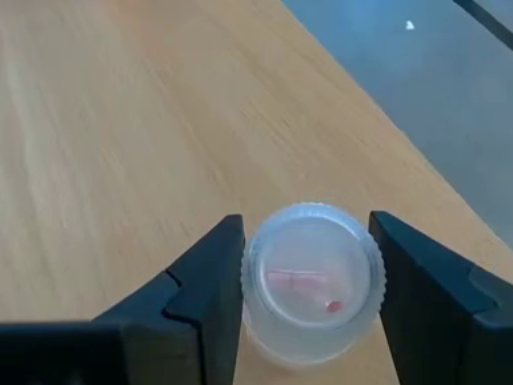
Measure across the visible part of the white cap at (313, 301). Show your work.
True span: about 3.5 cm
Endpoints: (313, 204), (313, 364)
Span in pixels = 364 - 204 = 160 px
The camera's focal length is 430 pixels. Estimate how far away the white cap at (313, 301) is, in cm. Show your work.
Depth = focal length * true span / span in pixels = 430 * 3.5 / 160 = 9.4 cm
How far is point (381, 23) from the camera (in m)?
1.549
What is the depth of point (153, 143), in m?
0.177
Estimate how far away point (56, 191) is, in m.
0.165
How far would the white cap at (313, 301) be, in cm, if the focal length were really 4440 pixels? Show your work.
Depth = focal length * true span / span in pixels = 4440 * 3.5 / 160 = 97.1 cm
